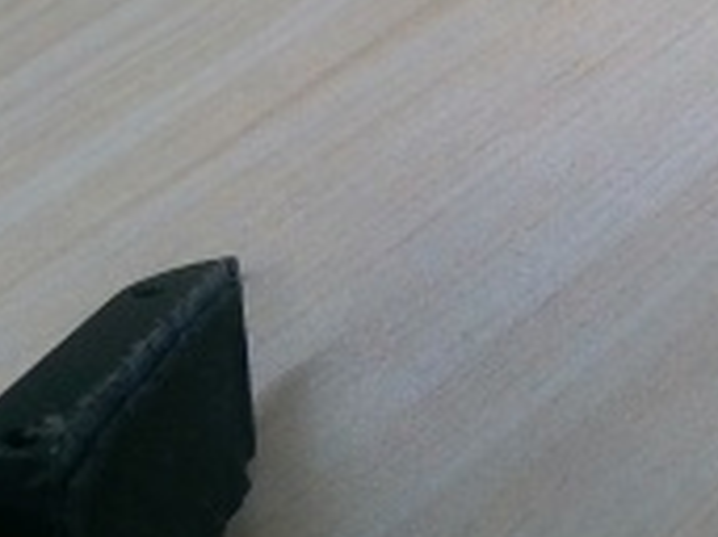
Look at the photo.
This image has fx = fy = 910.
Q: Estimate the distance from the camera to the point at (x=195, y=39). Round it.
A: Roughly 0.14m from the viewpoint.
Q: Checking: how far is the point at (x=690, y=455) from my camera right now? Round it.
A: Around 0.10m.
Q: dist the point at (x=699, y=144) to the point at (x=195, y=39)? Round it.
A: 0.07m or so.
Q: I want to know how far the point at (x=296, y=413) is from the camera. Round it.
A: Maybe 0.11m.
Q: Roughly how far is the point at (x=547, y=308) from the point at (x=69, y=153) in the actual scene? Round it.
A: It comes to 0.07m.
